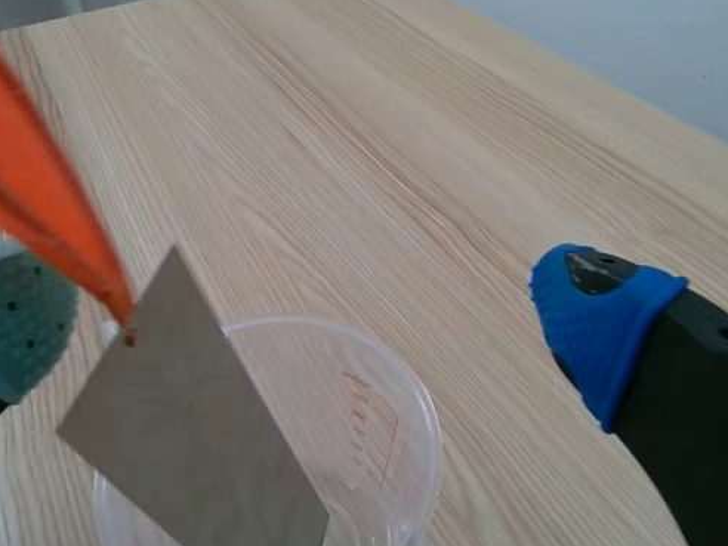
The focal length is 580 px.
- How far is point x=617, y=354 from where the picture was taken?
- I'd estimate 9.2cm.
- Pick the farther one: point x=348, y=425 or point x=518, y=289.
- It's point x=518, y=289.
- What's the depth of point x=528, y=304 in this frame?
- 31.2cm or so.
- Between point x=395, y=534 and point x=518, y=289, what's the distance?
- Roughly 14.9cm.
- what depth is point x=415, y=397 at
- It's 20.7cm away.
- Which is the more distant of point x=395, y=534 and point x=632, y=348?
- That would be point x=395, y=534.
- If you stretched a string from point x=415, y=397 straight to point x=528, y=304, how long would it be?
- Best guess: 12.9cm.
